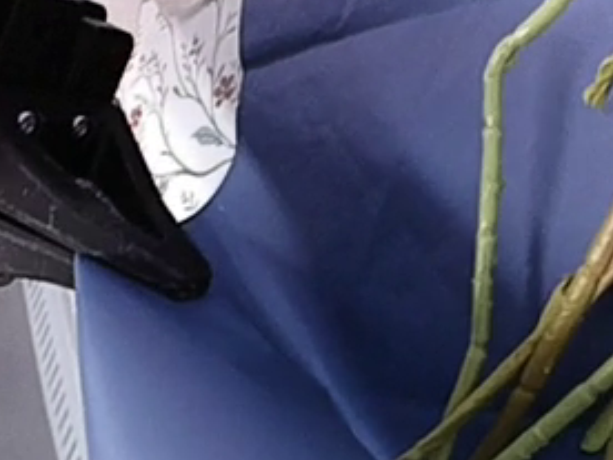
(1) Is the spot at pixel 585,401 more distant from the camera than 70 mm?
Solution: Yes.
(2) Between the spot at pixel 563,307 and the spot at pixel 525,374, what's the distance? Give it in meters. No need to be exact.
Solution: 0.02 m.
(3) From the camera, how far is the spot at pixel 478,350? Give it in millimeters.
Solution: 186 mm.
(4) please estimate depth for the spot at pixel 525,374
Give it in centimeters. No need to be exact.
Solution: 17 cm.
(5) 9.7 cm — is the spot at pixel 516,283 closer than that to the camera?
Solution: No.
